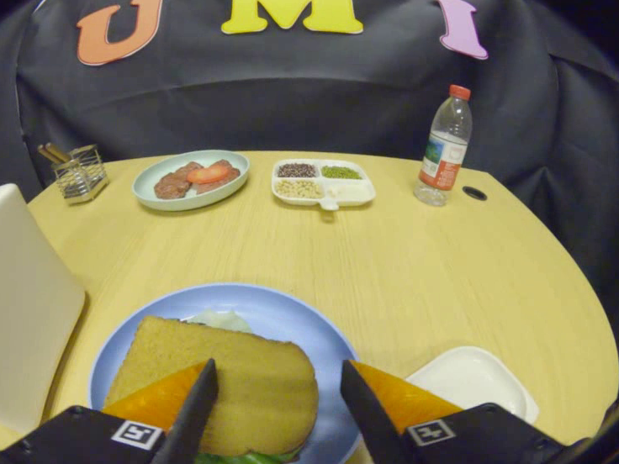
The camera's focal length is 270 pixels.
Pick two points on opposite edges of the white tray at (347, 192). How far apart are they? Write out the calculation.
True span ≈ 16.8 cm
Edge pixels: (271, 182), (374, 186)
Span in the image = √((374 - 271)² + (186 - 182)²) = 103 px
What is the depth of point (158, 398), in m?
0.090
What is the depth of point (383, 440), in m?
0.071
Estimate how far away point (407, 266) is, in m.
0.291
